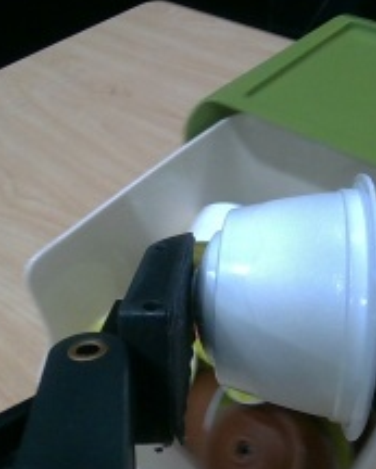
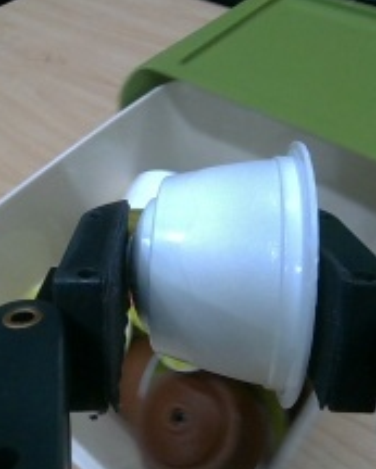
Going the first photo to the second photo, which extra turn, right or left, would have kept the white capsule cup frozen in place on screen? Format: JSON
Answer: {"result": "left"}
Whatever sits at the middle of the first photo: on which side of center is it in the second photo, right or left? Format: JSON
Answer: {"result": "left"}
